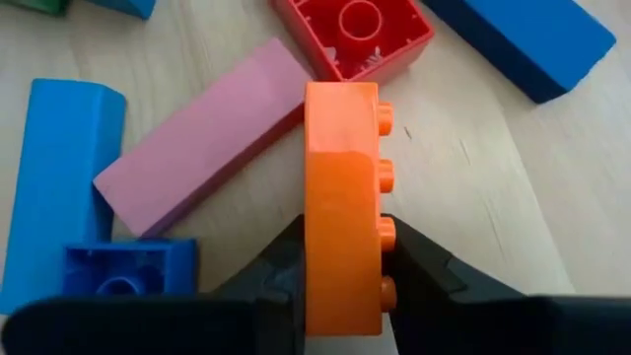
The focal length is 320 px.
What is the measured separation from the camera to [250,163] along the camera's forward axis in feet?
0.369

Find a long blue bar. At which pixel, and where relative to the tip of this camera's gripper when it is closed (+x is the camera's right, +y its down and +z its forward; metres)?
(522, 39), offset (0.054, -0.061, -0.010)

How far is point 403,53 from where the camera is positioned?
0.094 metres

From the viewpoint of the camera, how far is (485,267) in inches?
4.21

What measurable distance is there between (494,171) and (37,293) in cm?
15.1

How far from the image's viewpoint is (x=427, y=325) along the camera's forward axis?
0.068 meters

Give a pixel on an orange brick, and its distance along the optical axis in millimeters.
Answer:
(343, 206), 80 millimeters

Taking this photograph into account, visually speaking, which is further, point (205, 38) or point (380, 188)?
point (205, 38)

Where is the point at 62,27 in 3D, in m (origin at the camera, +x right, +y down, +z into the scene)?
(-0.094, -0.056, 0.119)

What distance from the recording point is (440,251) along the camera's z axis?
7.4 cm

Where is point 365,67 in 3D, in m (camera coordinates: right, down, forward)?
(0.017, -0.035, 0.103)

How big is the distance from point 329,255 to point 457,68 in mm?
81

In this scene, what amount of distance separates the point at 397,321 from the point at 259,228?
0.173ft

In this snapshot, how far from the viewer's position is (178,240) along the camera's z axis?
0.102 m

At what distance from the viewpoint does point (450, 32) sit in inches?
4.46

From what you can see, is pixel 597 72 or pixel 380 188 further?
pixel 597 72

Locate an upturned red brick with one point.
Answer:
[356,29]

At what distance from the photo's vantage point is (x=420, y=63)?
11.3 cm

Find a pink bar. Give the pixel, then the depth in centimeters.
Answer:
[202,138], 9.9 centimeters
